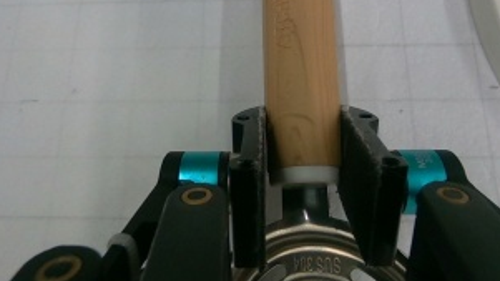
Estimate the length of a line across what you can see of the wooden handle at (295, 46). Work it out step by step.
Physical size: about 1.9 cm
Edge pixels: (264, 48), (334, 45)
Apparent size = sqrt((334 - 264)^2 + (48 - 45)^2) = 70 px
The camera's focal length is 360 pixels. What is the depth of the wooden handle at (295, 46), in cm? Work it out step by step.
Distance = focal length * physical size / apparent size = 360 * 1.9 / 70 = 9.8 cm
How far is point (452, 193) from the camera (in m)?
0.066
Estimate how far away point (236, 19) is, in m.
0.131
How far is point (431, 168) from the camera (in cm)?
7.3
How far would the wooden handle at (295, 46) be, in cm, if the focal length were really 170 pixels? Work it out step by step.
Distance = focal length * physical size / apparent size = 170 * 1.9 / 70 = 4.6 cm
